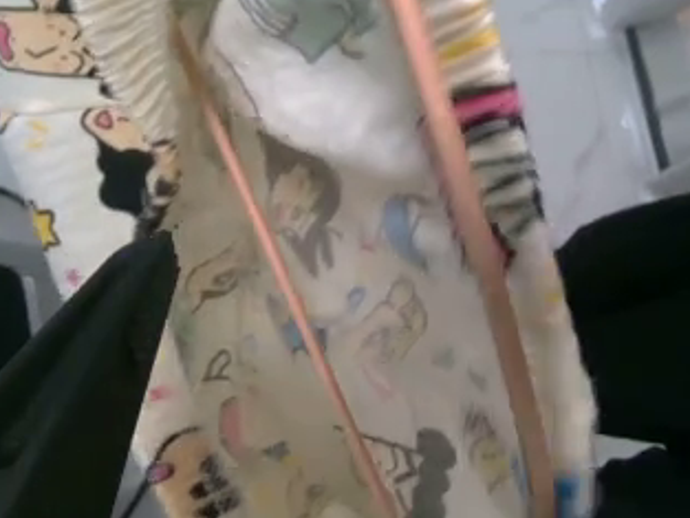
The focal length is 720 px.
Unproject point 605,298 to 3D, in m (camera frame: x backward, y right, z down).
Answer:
(-0.732, 0.274, 0.042)

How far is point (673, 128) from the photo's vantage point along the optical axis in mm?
1454

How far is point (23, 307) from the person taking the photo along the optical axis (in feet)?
2.63

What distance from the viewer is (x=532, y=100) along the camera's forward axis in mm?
1429

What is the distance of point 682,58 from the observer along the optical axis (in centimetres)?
143.2

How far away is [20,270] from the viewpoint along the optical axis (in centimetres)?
80.9

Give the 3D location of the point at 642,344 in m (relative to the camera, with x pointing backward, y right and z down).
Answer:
(-0.625, 0.269, 0.078)

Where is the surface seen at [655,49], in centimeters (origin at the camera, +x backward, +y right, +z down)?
(-147.8, 66.4, -44.7)

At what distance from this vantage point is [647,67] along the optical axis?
1.50 meters

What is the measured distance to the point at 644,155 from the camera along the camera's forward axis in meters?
1.49

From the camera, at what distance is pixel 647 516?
486 mm

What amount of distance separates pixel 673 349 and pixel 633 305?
9.7 cm

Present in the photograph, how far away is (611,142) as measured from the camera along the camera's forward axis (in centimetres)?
146.8
